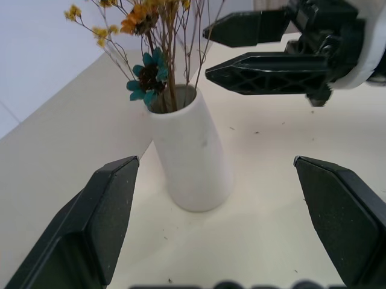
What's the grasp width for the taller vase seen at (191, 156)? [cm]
6.8 centimeters.
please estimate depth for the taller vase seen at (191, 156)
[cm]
23.5 centimeters.
